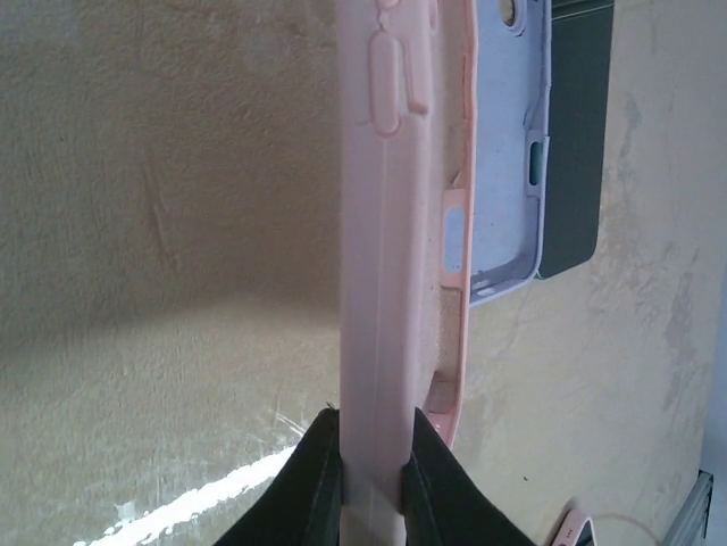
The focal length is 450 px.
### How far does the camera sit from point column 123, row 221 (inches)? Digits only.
3.9

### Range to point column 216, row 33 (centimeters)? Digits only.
10.8

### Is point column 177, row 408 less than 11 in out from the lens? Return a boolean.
True

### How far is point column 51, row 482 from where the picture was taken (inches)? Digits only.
3.8

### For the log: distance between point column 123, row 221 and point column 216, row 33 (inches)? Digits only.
2.0

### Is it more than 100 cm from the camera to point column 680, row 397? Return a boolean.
False

